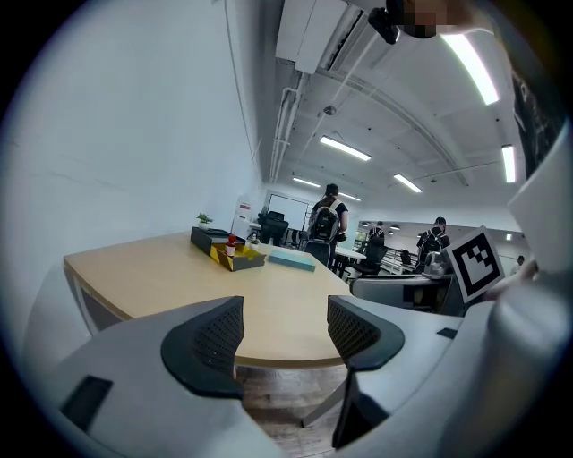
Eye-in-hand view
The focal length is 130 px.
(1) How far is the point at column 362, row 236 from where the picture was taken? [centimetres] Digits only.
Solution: 472.5
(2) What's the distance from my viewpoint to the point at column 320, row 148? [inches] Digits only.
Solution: 161.5
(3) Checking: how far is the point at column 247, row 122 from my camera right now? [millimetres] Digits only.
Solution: 1621
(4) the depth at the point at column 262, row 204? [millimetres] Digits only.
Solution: 5353
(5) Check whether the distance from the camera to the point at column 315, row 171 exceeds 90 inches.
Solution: yes
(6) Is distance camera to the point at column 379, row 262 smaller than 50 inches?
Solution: no
